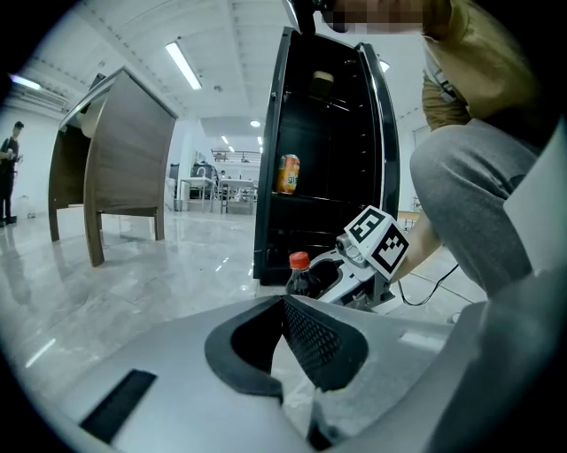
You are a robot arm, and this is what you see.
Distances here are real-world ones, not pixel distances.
As the crow flies, the spot at x=375, y=203 to the spot at x=383, y=296 is 11.9 inches.
Measured from the camera, the spot at x=269, y=266 is 13.7 inches away.
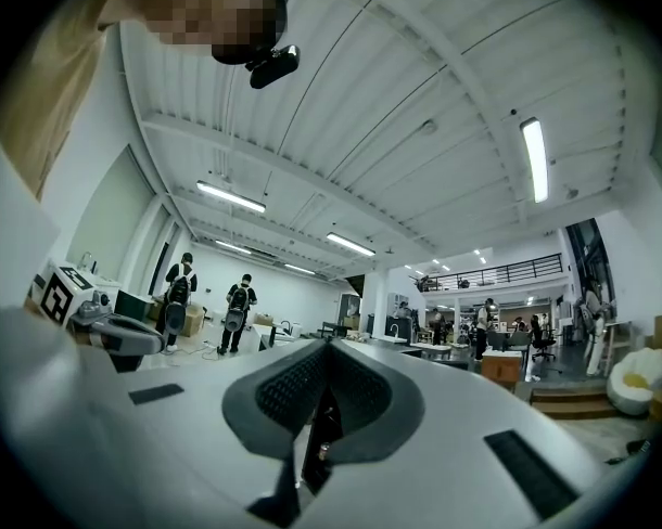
As the crow flies, the spot at x=214, y=131 to the spot at x=194, y=200 is 86.0 inches.
Measured from the camera, the spot at x=194, y=200 is 115.9 inches away.
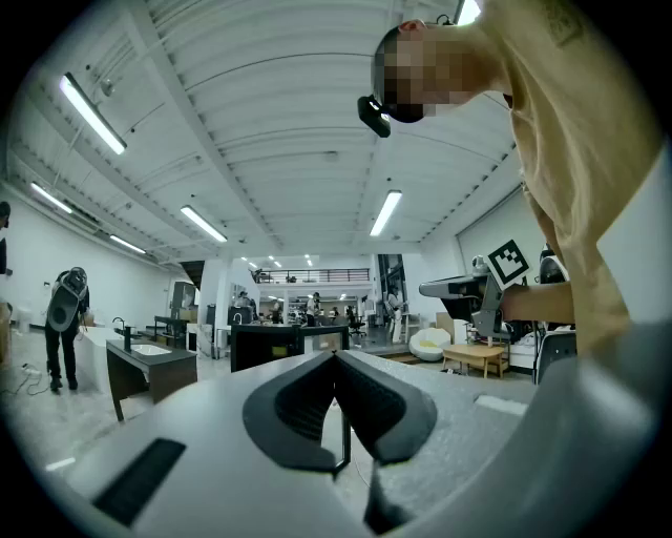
As the crow flies, the spot at x=286, y=156 to the spot at x=266, y=221 is 63.2 inches.
Measured from the camera, the spot at x=429, y=343 is 118.1 inches away.
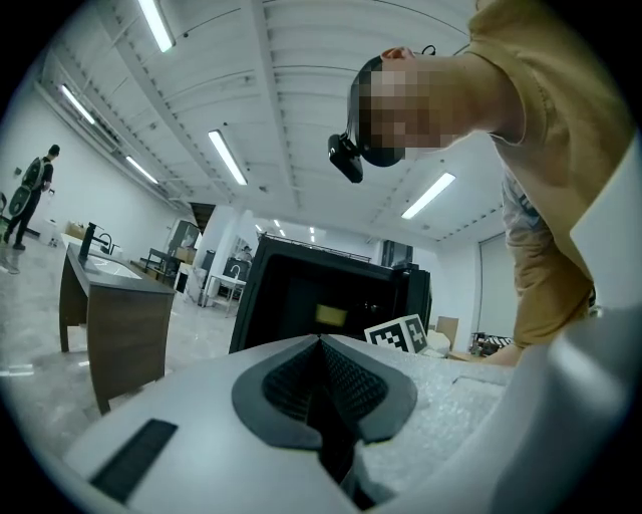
As the crow flies, the spot at x=224, y=352 to the spot at x=341, y=184 is 133.6 inches.
Measured from the camera, the spot at x=303, y=139 is 74.0 inches away.
